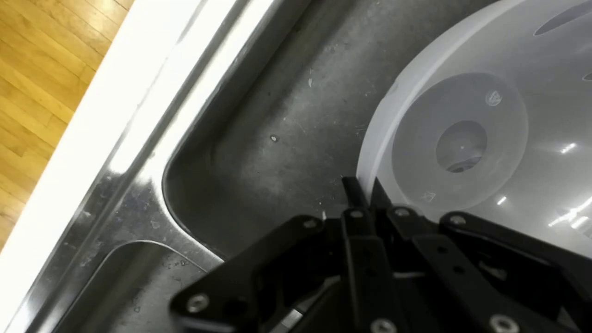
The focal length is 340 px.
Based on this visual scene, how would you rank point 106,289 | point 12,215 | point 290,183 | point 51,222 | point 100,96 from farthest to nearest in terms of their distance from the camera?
1. point 12,215
2. point 106,289
3. point 290,183
4. point 51,222
5. point 100,96

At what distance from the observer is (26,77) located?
121.9 cm

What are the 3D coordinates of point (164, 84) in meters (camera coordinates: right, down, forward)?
(-0.100, -0.062, 0.254)

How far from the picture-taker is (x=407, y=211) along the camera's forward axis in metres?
0.130

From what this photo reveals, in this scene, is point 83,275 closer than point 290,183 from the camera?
Yes

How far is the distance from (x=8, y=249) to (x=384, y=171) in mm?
347

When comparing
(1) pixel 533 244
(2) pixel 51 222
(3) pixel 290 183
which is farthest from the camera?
(3) pixel 290 183

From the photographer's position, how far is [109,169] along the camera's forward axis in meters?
0.281

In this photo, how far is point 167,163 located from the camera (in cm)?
28.2

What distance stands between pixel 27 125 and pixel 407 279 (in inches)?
62.61

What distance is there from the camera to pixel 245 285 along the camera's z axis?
3.62 inches

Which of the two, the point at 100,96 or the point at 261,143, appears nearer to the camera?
the point at 100,96

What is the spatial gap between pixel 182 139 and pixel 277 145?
0.456 ft

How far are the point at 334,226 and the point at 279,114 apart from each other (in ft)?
0.878

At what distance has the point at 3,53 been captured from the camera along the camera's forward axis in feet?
3.942

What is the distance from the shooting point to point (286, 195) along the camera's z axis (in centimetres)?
41.4

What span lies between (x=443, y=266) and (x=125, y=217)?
0.285 meters

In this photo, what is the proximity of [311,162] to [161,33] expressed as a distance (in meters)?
0.213

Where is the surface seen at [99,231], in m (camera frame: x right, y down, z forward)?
(-0.180, 0.058, 0.307)

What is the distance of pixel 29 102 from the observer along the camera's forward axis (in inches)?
49.09

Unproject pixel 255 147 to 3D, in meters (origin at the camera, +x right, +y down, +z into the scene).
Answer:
(-0.049, -0.023, 0.395)

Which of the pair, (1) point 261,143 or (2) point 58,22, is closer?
(1) point 261,143

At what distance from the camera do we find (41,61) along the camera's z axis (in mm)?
1197
